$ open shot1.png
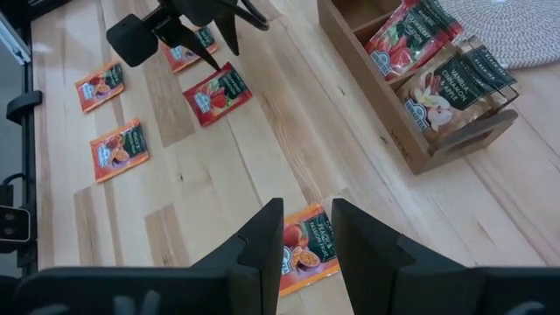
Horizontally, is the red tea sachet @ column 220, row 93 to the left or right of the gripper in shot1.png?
left

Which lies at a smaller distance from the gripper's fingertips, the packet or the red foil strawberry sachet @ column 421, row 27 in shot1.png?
packet

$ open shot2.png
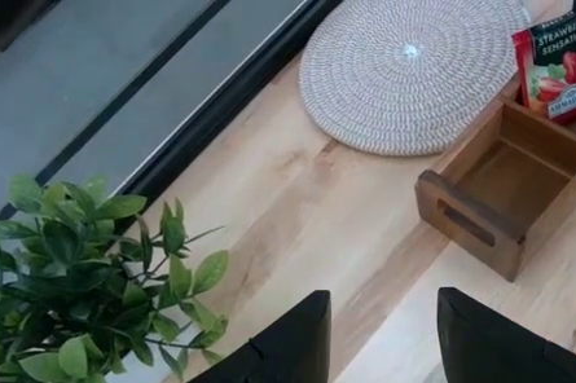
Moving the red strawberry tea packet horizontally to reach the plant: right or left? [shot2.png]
left

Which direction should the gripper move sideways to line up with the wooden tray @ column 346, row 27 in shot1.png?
right

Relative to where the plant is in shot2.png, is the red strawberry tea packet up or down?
up

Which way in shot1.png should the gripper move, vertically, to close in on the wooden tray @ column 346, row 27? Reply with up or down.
up

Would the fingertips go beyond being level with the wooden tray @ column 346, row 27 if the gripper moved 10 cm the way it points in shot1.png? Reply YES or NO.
NO

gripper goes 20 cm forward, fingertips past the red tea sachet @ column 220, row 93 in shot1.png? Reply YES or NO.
NO

